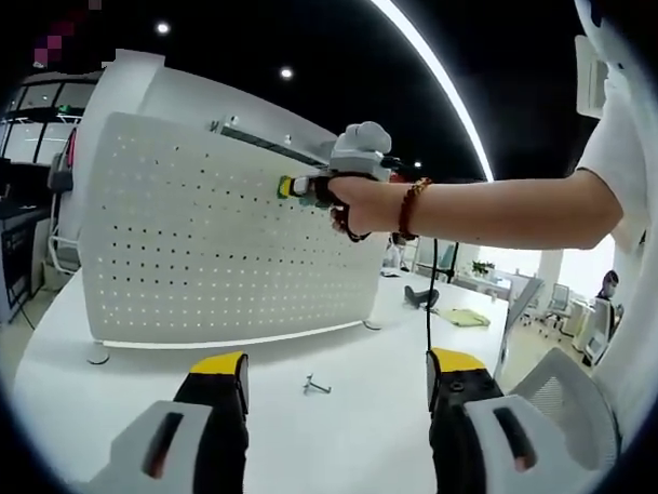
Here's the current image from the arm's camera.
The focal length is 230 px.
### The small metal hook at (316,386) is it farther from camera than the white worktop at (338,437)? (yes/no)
yes

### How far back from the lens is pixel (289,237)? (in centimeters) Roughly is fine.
Relative to the camera, pixel (289,237) sits at a depth of 44 centimeters.

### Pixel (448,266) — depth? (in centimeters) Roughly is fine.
The camera sees pixel (448,266) at a depth of 205 centimeters.

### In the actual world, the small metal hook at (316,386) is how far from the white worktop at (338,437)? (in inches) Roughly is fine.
The segment joining the small metal hook at (316,386) and the white worktop at (338,437) has a length of 4 inches.

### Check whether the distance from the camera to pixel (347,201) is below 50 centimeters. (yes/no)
yes

